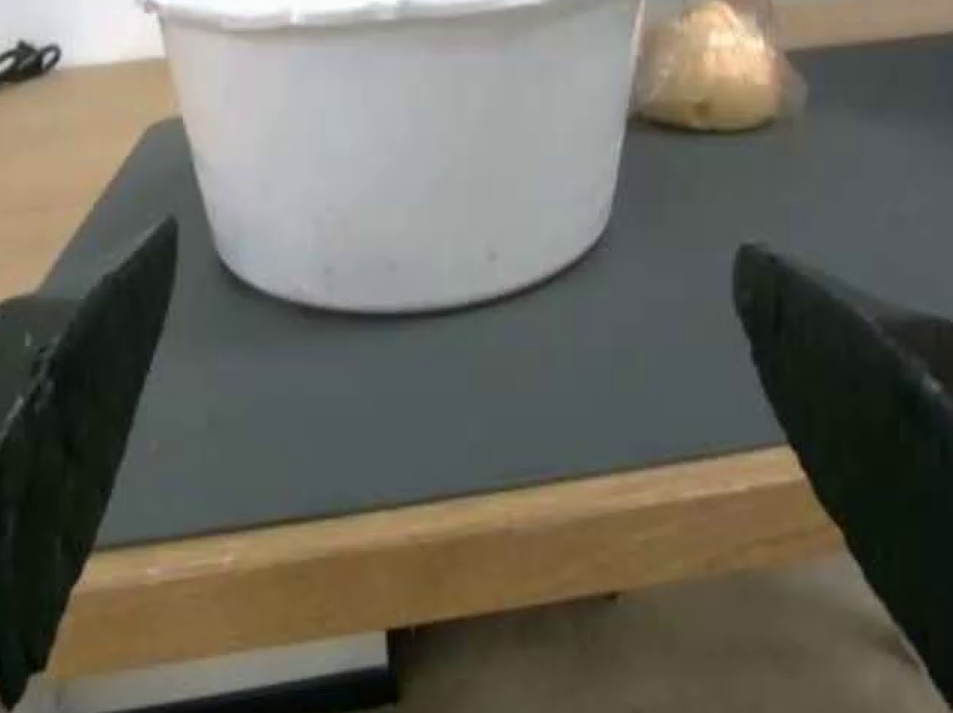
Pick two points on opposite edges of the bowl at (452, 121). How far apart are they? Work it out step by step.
Real span ~ 17.5 cm
Opposite edges: (189, 146), (626, 105)
Span in pixels = sqrt((626 - 189)**2 + (146 - 105)**2) = 439 px
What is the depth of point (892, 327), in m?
0.09
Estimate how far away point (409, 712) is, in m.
1.09
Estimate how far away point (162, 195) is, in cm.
41.3
